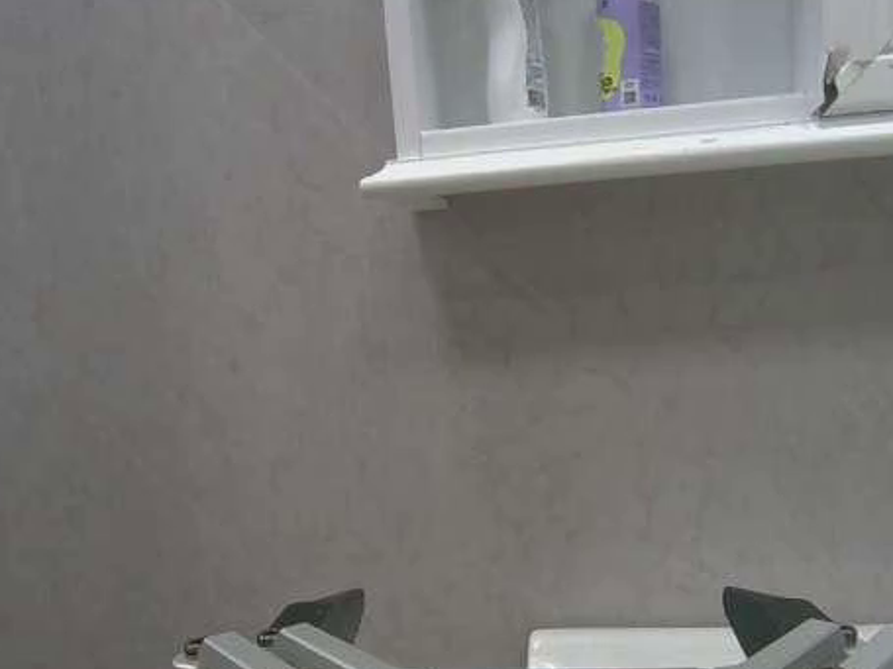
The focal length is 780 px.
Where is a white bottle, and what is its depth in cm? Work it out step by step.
Pixel: (513, 34)
Endpoints: (487, 34), (540, 32)
Size in the image = sqrt((540 - 487)^2 + (34 - 32)^2) = 53 px
True size: about 3.6 cm
Depth = focal length * true size / size in the image = 780 * 3.6 / 53 = 53.0 cm
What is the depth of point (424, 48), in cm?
52.9
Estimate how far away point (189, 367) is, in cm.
65.1
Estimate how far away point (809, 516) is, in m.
0.612
